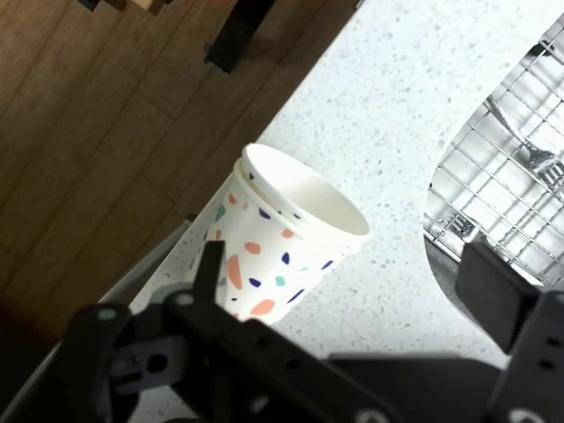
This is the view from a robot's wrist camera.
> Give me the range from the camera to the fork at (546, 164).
0.498 metres.
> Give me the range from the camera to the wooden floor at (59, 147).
1.245 metres.
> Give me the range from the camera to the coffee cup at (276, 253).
0.215 metres.
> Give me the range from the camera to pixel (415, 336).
0.316 metres.
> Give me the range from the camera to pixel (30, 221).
1.296 metres.
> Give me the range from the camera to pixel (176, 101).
1.204 metres.
